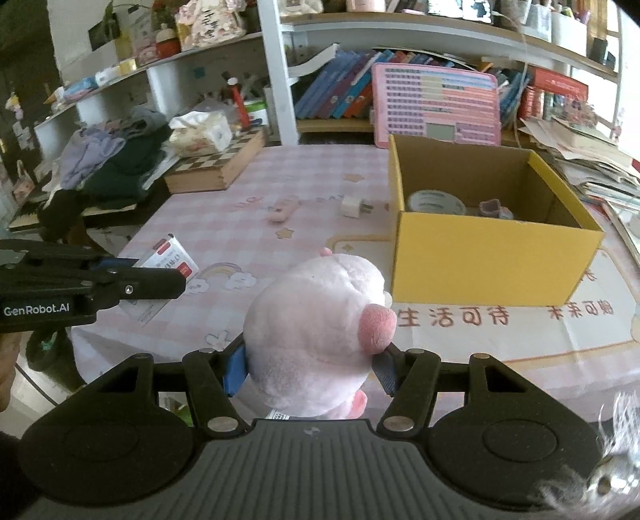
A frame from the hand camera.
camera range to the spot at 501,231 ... 23.0 cm
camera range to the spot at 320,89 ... 68.5 cm
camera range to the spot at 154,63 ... 65.0 cm
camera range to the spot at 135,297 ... 14.1 cm
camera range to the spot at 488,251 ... 24.9 cm
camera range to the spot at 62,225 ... 57.8 cm
